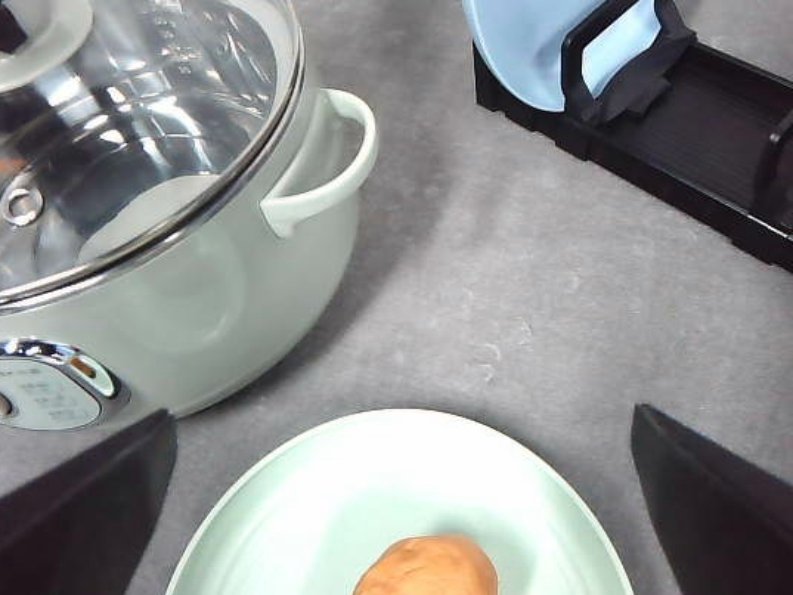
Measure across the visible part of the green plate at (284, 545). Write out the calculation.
Physical size ≈ 17.0 cm
Edges: (207, 518), (594, 518)
Size in the image = 594 − 207 = 387 px
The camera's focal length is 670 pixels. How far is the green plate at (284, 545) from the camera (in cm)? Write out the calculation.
Depth = focal length × physical size ÷ size in the image = 670 × 17.0 ÷ 387 = 29.4 cm
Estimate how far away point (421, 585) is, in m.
0.248
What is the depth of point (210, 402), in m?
0.335
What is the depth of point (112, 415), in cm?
30.9
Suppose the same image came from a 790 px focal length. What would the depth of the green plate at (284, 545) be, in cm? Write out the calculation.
Depth = focal length × physical size ÷ size in the image = 790 × 17.0 ÷ 387 = 34.7 cm
